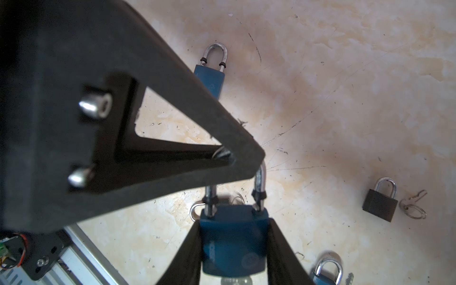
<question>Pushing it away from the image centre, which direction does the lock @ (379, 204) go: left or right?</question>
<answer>right</answer>
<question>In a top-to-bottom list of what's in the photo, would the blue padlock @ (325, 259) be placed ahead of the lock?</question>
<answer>no</answer>
